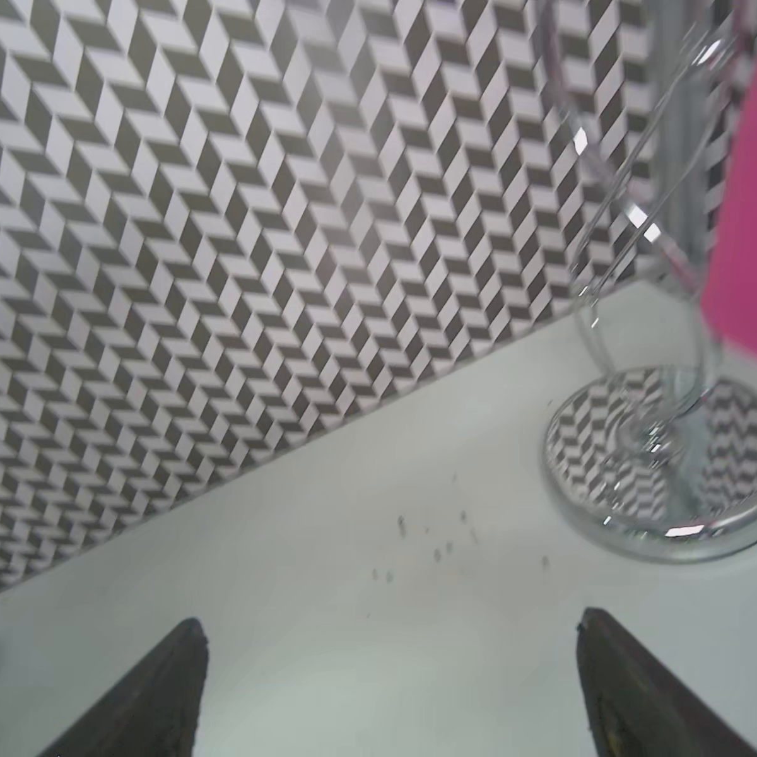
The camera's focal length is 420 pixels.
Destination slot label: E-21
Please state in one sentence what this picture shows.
The picture shows a pale surface with a few small specks on it, a shiny metal stand with a round base, and a patterned backdrop, with two dark gripper fingers at the lower edge.
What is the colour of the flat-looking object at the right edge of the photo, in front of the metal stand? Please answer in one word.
Pink
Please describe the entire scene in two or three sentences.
A pale, smooth surface with scattered small specks meets a backdrop covered in a dark and light geometric pattern. On the right, a shiny metal wire stand rests on a round reflective base, partly hidden by a bright pink object. The tips of two dark gripper fingers are visible at the bottom of the view.
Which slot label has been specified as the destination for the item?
The specified destination slot label is E-21.
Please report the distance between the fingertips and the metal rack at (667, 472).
Estimated at 27.3 cm.
